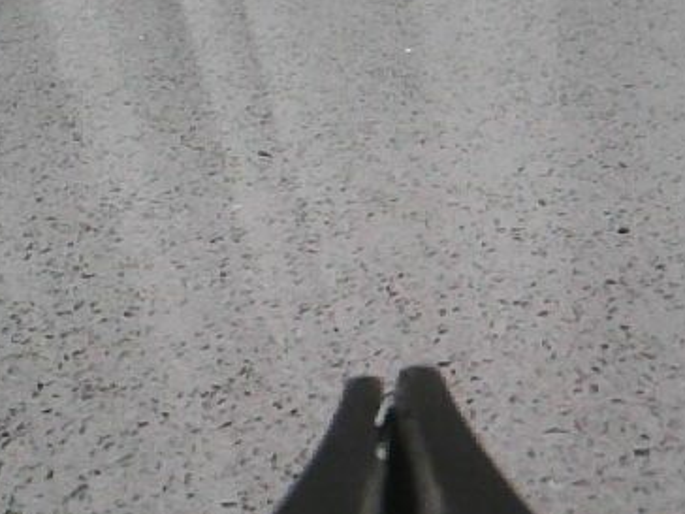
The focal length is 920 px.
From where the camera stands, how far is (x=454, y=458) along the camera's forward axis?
0.299 feet

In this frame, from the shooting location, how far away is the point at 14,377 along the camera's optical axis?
23.7 centimetres

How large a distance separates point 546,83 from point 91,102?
0.18m

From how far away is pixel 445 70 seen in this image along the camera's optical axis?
363 mm

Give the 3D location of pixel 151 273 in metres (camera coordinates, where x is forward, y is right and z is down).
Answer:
(0.268, -0.054, 0.005)

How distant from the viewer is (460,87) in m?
0.35

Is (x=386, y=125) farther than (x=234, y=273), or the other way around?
(x=386, y=125)

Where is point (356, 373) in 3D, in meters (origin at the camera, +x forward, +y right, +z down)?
(0.223, 0.003, 0.028)

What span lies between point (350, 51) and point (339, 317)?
179 mm

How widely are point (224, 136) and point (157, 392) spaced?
0.436 feet

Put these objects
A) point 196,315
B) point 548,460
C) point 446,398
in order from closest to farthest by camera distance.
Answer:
point 446,398
point 548,460
point 196,315

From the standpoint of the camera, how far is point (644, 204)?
26.7 centimetres

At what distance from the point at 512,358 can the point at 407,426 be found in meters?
0.13

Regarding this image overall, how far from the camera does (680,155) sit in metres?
0.29

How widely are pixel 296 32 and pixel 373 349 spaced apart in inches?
8.83

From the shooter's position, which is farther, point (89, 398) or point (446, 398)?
point (89, 398)

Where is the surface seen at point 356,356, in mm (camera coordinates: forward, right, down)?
(228, 4, 24)

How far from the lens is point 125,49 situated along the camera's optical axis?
419 mm

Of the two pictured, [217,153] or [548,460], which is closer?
[548,460]

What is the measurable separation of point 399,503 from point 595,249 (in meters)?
0.17

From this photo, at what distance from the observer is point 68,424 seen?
0.726 feet

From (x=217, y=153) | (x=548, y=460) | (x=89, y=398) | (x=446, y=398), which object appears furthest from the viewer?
(x=217, y=153)

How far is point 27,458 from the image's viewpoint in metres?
0.21
